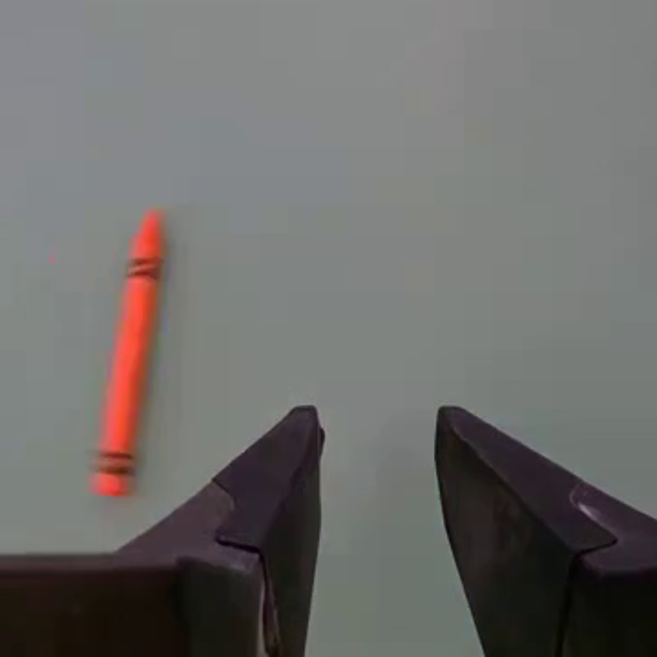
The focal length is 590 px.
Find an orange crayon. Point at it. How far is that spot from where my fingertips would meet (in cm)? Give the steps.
Where the fingertips would meet: pixel (378, 438), depth ≈ 11.0 cm
Orange crayon: pixel (137, 322), depth ≈ 18.6 cm
Ahead = object depth − fingertip depth = 18.6 − 11.0 = 7.6 cm
Right of the fingertips ≈ -6.8 cm
Down from the fingertips ≈ -2.3 cm
Straight-line distance = √(ahead² + right² + down²) = √(7.6² + (-6.8)² + (-2.3)²) = 10.5 cm
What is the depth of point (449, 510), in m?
0.10
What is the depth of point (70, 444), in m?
0.18
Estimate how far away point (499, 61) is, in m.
0.20
